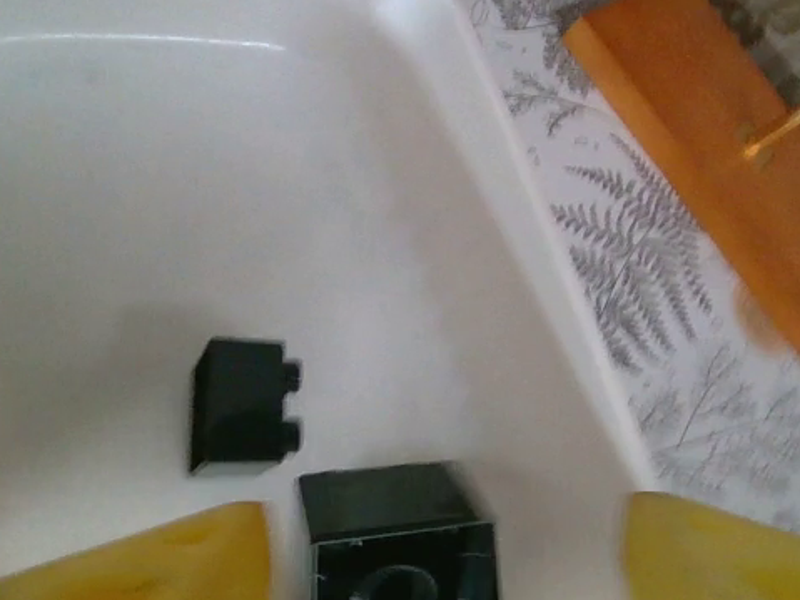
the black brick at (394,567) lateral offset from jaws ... Left: 1.2 centimeters
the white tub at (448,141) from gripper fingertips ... 14.9 centimeters
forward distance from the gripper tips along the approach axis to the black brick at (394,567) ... 5.1 centimeters
